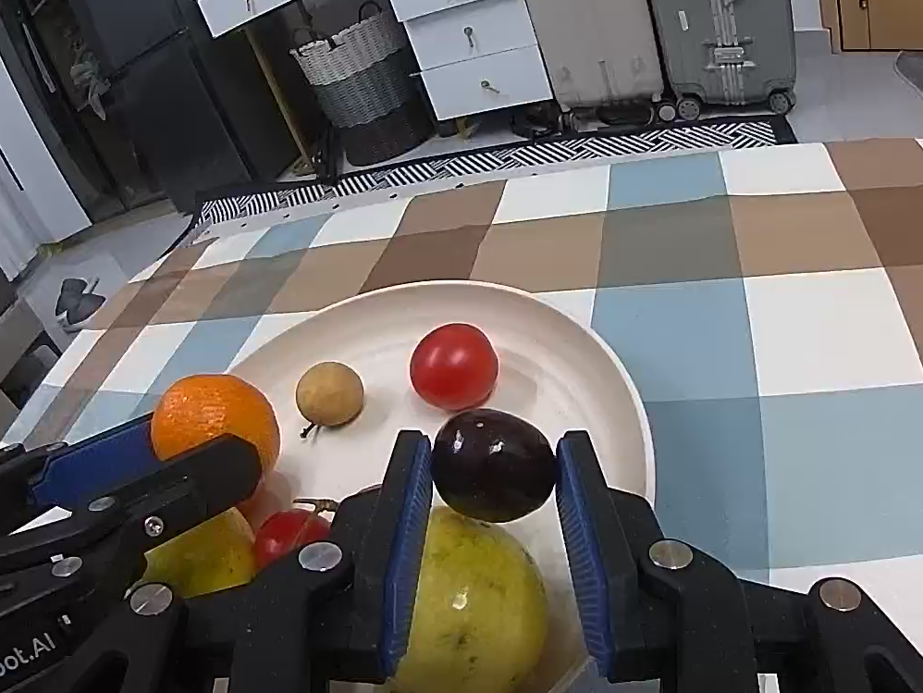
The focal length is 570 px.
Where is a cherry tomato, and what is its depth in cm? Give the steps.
Position in the image: (451, 365)
Edges: (410, 367), (498, 367)
Apparent span = 498 − 410 = 88 px
Physical span ≈ 3.6 cm
Distance = focal length × physical span / apparent span = 570 × 3.6 / 88 = 23.3 cm
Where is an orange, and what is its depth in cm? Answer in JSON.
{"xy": [204, 407], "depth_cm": 16.3}
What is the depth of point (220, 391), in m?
0.169
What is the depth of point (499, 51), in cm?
160.0
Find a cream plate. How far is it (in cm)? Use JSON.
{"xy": [564, 378], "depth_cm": 23.0}
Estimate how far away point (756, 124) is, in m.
1.459
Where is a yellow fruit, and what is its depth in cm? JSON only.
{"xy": [476, 637], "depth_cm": 12.1}
